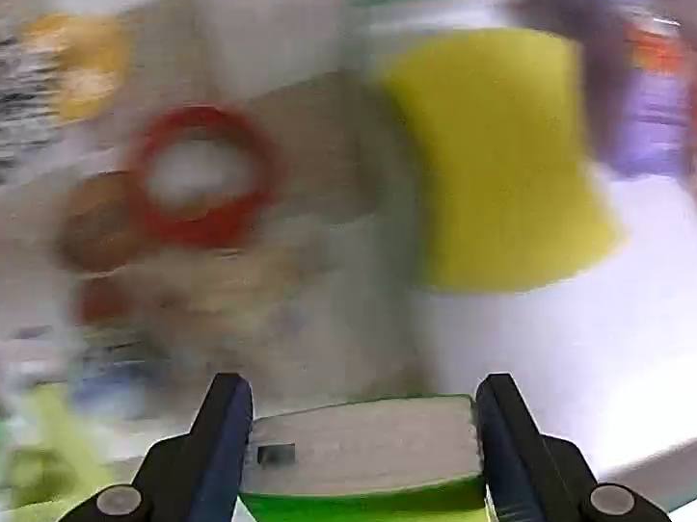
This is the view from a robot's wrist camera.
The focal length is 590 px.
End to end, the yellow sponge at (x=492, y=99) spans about 9.7 cm.
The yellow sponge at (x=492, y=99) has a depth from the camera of 20.7 cm.
